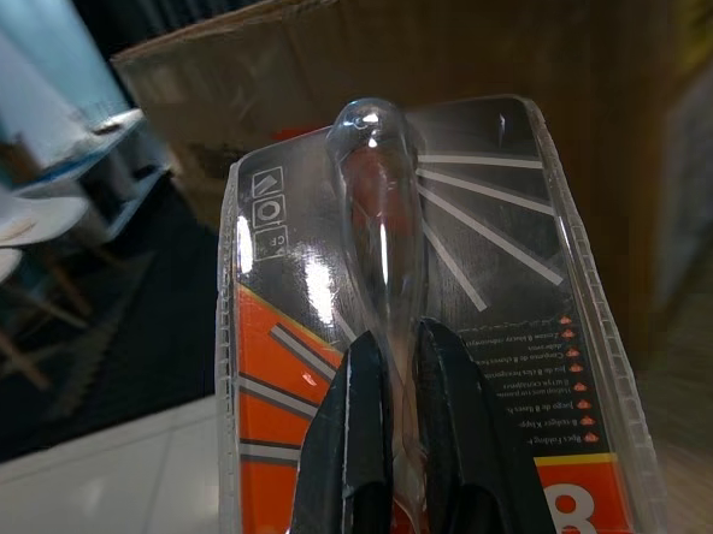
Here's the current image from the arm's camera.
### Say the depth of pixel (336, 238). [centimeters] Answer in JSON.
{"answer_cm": 13.7}

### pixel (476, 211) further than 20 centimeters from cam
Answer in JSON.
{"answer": false}

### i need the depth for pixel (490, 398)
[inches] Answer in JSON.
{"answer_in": 3.3}

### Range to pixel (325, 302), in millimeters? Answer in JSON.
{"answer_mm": 128}

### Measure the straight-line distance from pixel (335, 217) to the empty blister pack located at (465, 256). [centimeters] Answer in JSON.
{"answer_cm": 3.9}

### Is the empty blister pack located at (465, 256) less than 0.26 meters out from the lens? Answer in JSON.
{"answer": true}

